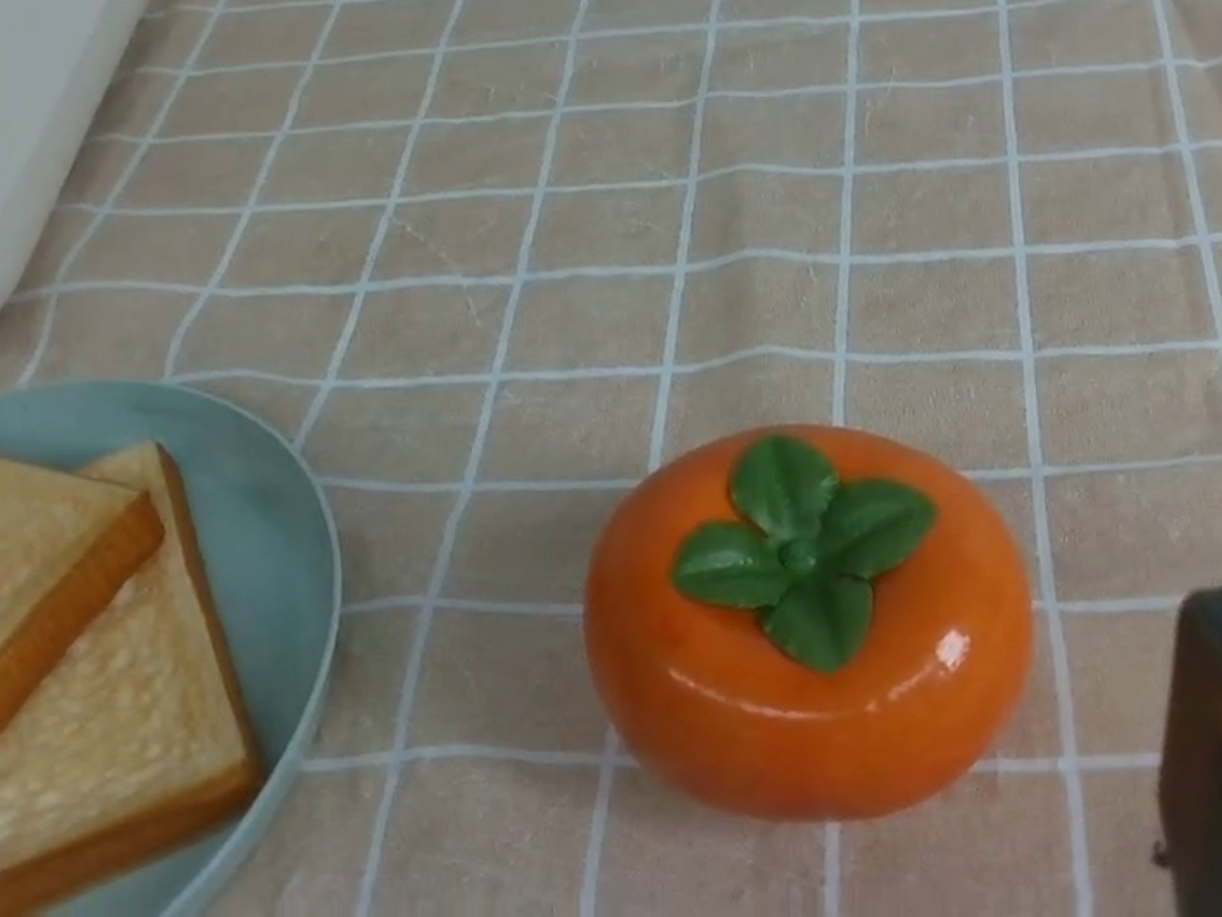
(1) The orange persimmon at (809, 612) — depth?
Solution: 29 cm
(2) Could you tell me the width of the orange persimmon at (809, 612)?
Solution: 9 cm
